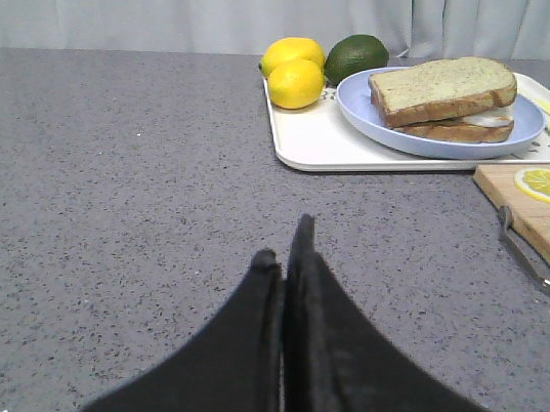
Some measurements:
At what distance from the camera does the spot at (204, 262) appear in centimetres? Answer in JSON.
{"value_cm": 36.6}
Need to know the nearer one: the spot at (529, 161) or the spot at (290, 331). Answer in JSON.
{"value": "spot at (290, 331)"}
Depth ordering question: the spot at (539, 5) in front of the spot at (255, 280) relative to the camera? Answer in JSON.
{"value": false}
Find the distance between the spot at (488, 302) and the spot at (529, 161). Measure in centimetres. Answer in JSON.
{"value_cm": 21.3}
what depth is the spot at (101, 286) at
Measure in centimetres. Answer in JSON.
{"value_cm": 34.5}
